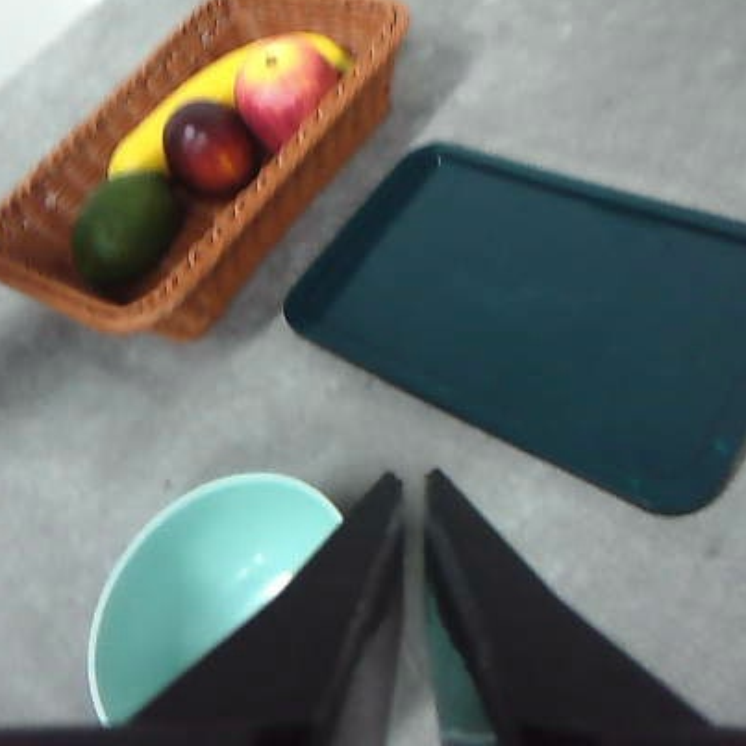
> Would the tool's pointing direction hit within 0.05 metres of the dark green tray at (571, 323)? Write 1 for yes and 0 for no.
0
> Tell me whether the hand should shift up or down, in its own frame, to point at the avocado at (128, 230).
In gripper coordinates, the vertical direction toward the avocado at (128, 230) is down.
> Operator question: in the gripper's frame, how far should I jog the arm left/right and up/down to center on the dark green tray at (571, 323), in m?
Go 0.084 metres to the right and 0.096 metres down.
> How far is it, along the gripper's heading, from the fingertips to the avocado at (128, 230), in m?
The avocado at (128, 230): 0.387 metres.
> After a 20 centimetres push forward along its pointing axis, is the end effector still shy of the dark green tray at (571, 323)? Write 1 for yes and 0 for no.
1
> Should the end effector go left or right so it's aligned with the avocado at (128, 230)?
Hmm, left.
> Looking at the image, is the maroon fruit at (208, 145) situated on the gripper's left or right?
I'd say left.
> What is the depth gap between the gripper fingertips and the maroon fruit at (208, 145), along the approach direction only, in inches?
Looks like 16.8 inches.
